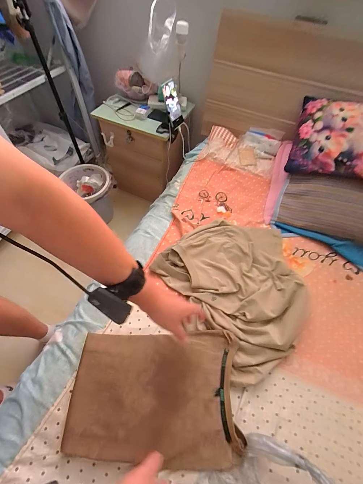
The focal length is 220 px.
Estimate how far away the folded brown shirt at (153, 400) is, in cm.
49.8
